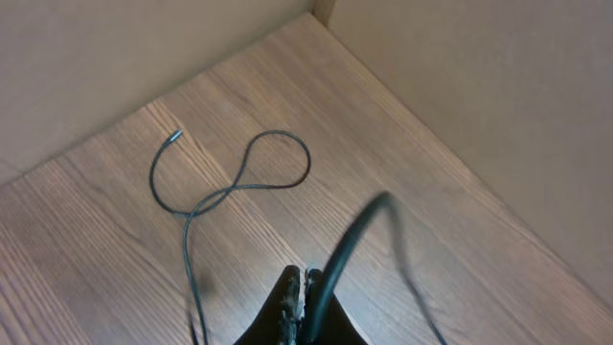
<question>What's the z-distance of the point at (247, 166) from the camera?
Options: 14 inches | 21 inches | 46 inches | 31 inches</question>
<answer>21 inches</answer>
<question>What's the z-distance of the point at (551, 126) from the camera?
Options: 41 inches | 19 inches</question>
<answer>19 inches</answer>
<question>What's the z-distance of the point at (395, 95) from the camera?
Options: 69 inches | 42 inches | 26 inches</question>
<answer>26 inches</answer>
<question>What's the z-distance of the point at (425, 34) from the camera?
Options: 21 inches | 7 inches | 12 inches</question>
<answer>21 inches</answer>
<question>What's the z-distance of the point at (157, 241) from the camera?
Options: 19 inches | 12 inches</question>
<answer>19 inches</answer>
